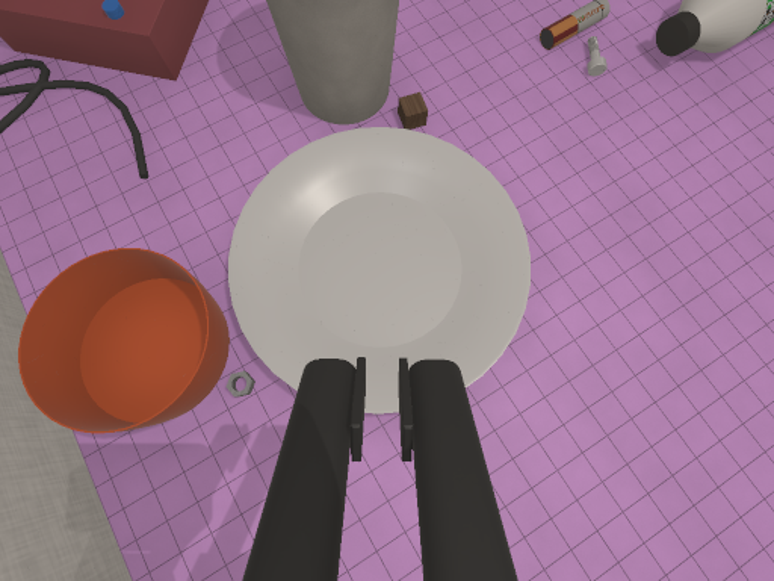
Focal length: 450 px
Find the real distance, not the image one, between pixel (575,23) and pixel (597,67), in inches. 1.8
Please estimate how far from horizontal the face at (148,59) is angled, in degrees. 90
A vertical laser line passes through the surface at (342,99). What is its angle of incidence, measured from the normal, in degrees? 86
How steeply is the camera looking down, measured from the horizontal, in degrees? 74
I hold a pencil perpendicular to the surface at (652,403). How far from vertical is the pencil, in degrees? 0
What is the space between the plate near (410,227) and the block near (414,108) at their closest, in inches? 0.6
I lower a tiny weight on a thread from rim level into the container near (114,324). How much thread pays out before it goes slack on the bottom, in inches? 2.0
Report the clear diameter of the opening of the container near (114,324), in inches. 4.5
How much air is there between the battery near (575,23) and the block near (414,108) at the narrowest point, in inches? 5.1
